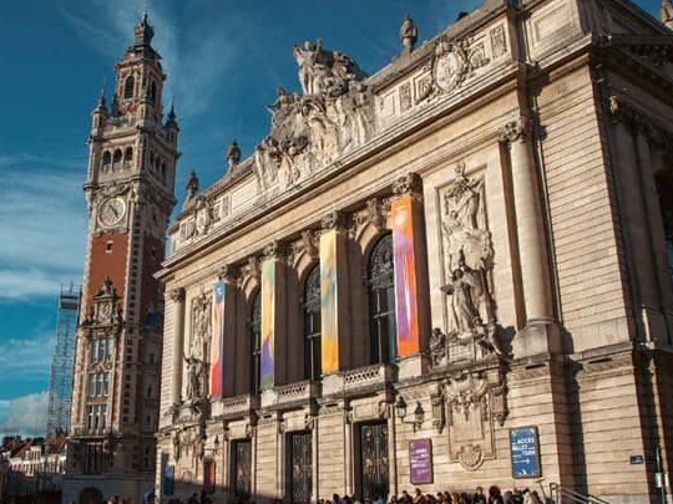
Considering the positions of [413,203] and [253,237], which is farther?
[253,237]

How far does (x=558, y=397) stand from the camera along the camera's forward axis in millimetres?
24136

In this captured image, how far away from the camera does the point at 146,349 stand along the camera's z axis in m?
67.8

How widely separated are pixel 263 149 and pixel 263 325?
32.0 ft

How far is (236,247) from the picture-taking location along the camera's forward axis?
138 feet

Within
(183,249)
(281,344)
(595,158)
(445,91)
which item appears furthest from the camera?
(183,249)

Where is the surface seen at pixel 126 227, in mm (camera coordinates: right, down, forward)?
(-19389, -2290, 70539)

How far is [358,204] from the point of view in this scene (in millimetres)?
34409

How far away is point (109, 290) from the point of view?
6833cm

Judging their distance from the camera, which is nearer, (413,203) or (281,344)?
(413,203)

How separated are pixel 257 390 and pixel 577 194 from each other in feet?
68.8

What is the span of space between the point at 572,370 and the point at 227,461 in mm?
20102

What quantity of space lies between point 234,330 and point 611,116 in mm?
22870

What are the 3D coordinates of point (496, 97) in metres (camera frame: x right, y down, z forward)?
(5.95, -5.74, 28.60)

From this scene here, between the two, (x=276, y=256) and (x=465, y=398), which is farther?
(x=276, y=256)

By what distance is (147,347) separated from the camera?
6792 centimetres

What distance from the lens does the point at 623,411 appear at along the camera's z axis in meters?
22.7

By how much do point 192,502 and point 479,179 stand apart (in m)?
16.5

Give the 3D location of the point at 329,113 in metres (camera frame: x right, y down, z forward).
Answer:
(-0.34, -6.63, 36.89)

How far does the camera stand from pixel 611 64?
26900 millimetres

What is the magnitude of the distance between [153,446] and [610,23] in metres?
52.5

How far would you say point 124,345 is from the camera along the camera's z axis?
217ft

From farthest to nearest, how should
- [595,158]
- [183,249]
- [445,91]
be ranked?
[183,249]
[445,91]
[595,158]
